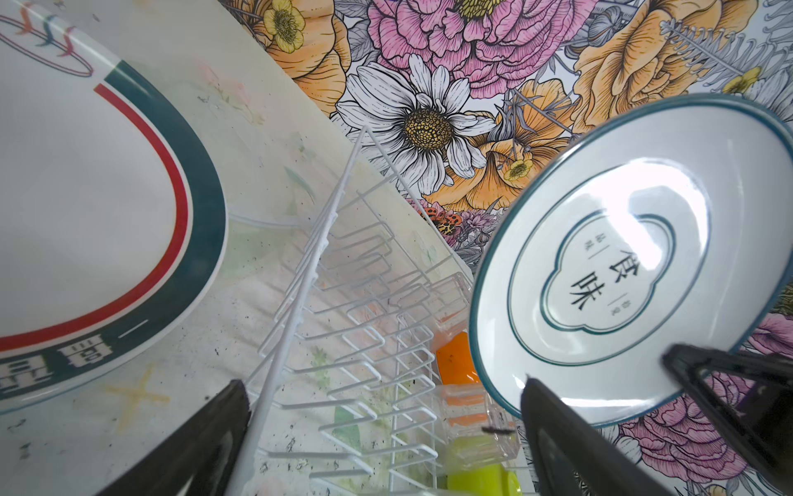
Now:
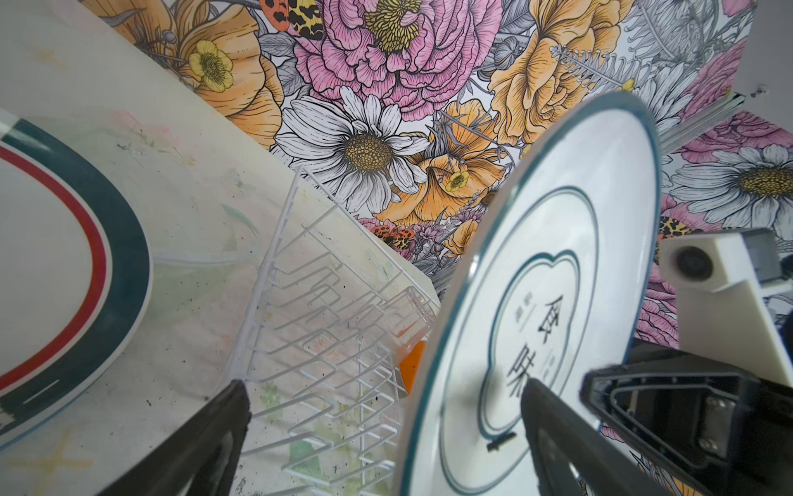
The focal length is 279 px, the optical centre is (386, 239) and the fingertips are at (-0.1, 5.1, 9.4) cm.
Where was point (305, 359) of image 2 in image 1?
[347, 326]
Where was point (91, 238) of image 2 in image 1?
[175, 186]
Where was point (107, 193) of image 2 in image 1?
[192, 143]
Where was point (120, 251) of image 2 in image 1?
[200, 201]
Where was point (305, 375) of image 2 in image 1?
[347, 342]
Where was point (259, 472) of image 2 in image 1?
[302, 430]
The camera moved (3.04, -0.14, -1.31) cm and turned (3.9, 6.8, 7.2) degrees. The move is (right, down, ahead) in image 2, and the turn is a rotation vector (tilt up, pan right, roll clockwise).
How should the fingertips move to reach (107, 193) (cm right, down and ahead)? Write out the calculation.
In image 1: (192, 143)
Lens distortion: small
Without the rotation = (192, 143) rotated by (-3.9, -6.8, -7.2) degrees = (132, 184)
Shift in x = 132 - 107 = 25 px
Pixels from centre = 132 - 386 = -254 px
Depth = (focal length · move right - pixels from centre · move ahead) / shift = (279 · 3.04 - (-254) · (-1.31)) / 25 = (848.16 - 332.74) / 25 = 515.42 / 25 = 20.6 cm
Right of the camera ≈ -20.7 cm
Down from the camera ≈ -3.1 cm
Offset = (right, down, depth) - fingertips = (-20.7, -3.1, 20.6) - (-0.1, 5.1, 9.4) = (-20.6, -8.2, 11.2) cm
Between the fingers? no
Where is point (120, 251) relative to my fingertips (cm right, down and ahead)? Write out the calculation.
In image 1: (200, 201)
Lens distortion: small
Without the rotation = (200, 201) rotated by (-3.9, -6.8, -7.2) degrees = (146, 245)
Shift in x = 146 - 120 = 26 px
Pixels from centre = 146 - 386 = -240 px
Depth = (focal length · move right - pixels from centre · move ahead) / shift = (279 · 3.04 - (-240) · (-1.31)) / 26 = (848.16 - 314.4) / 26 = 533.76 / 26 = 20.5 cm
Right of the camera = (x - centre x) · depth / focal length = (120 - 386) · 20.5 / 279 = -19.5 cm
Down from the camera = (y - centre y) · depth / focal length = (251 - 239) · 20.5 / 279 = 0.9 cm
Offset = (right, down, depth) - fingertips = (-19.5, 0.9, 20.5) - (-0.1, 5.1, 9.4) = (-19.4, -4.2, 11.1) cm
Between the fingers? no
